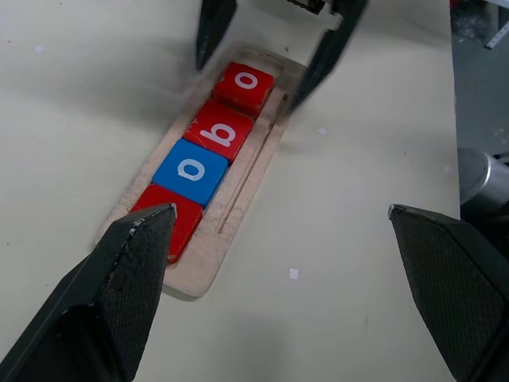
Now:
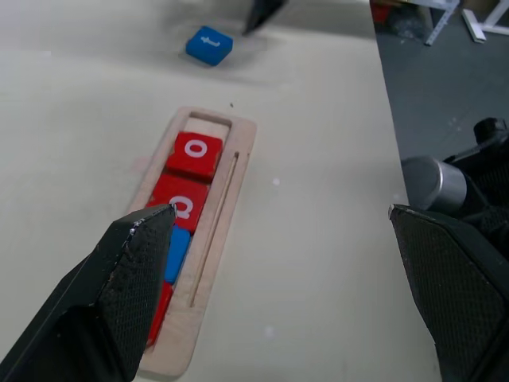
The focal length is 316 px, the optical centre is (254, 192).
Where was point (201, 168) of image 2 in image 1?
[249, 100]
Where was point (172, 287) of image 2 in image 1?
[202, 212]
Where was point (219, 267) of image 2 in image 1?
[253, 202]
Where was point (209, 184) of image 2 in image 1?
[254, 118]
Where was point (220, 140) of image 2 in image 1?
[272, 77]
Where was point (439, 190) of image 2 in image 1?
[483, 185]
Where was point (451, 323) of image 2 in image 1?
on the gripper
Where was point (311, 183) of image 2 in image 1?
[359, 139]
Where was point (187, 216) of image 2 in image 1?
[227, 145]
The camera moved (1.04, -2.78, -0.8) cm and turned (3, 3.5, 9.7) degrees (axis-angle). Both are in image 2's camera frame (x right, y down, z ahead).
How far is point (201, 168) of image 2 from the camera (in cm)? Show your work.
In image 1: (249, 100)
Lens distortion: small
Without the rotation = (249, 100) rotated by (-3, -3.5, -9.7) degrees = (216, 121)
Parallax in y = 121 − 168 = -47 px
Pixels from centre = 121 − 192 = -71 px
Depth = (focal length × move down − pixels from centre × move ahead) ÷ parallax = (316 × (-2.78) − (-71) × (-0.8)) ÷ (-47) = (-878.48 − 56.8) ÷ (-47) = -935.28 ÷ (-47) = 19.9 cm
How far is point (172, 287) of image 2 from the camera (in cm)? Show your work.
In image 1: (202, 212)
Lens distortion: small
Without the rotation = (202, 212) rotated by (-3, -3.5, -9.7) degrees = (187, 239)
Parallax in y = 239 − 287 = -48 px
Pixels from centre = 239 − 192 = 47 px
Depth = (focal length × move down − pixels from centre × move ahead) ÷ parallax = (316 × (-2.78) − 47 × (-0.8)) ÷ (-48) = (-878.48 − (-37.6)) ÷ (-48) = -840.88 ÷ (-48) = 17.5 cm
